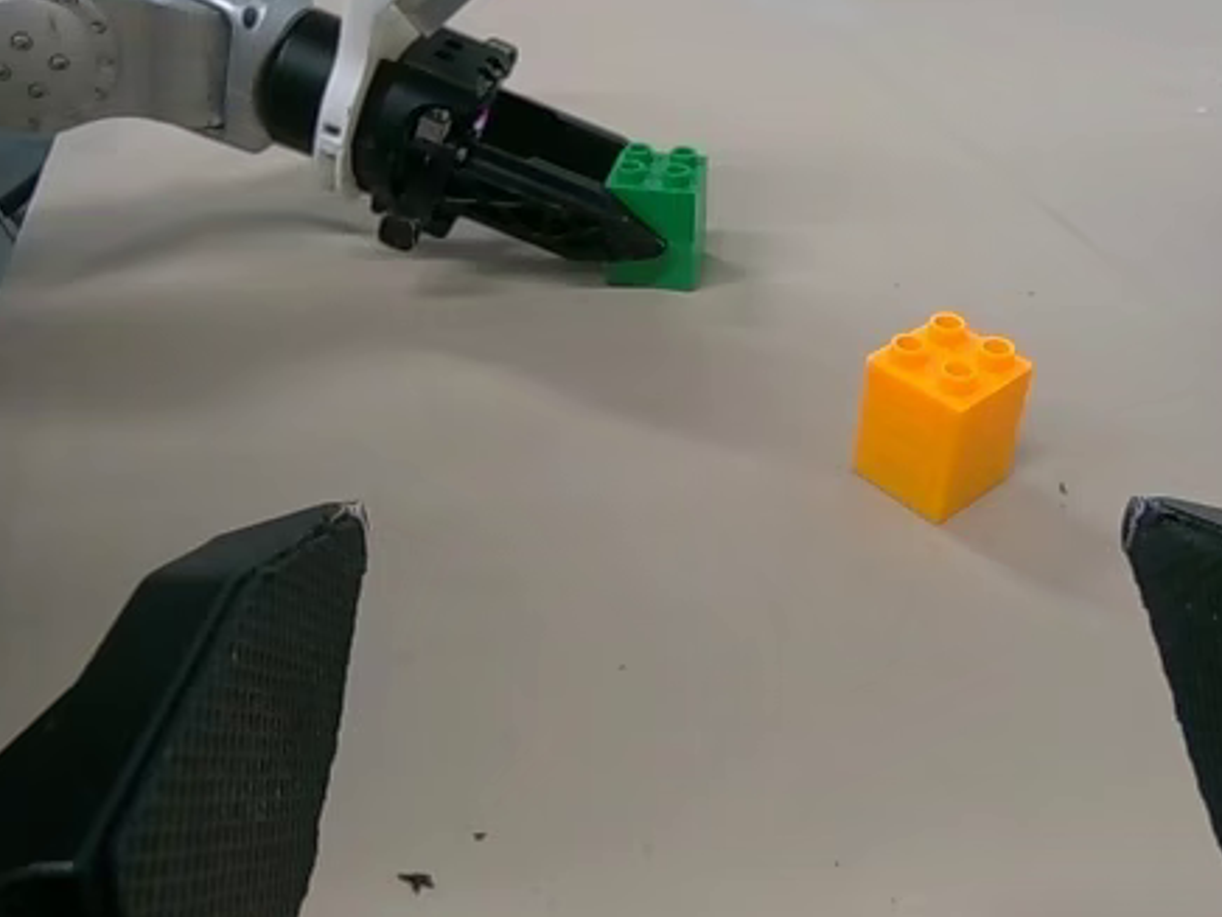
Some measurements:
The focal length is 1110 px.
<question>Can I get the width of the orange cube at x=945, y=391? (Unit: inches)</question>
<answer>It's about 1.7 in across.</answer>
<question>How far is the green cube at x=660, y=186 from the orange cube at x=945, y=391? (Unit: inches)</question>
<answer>That's roughly 5.3 in.</answer>
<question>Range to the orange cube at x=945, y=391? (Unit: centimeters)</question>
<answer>27.9 cm from the camera.</answer>
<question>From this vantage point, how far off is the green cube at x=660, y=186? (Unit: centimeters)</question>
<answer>Somewhere near 36.9 cm.</answer>
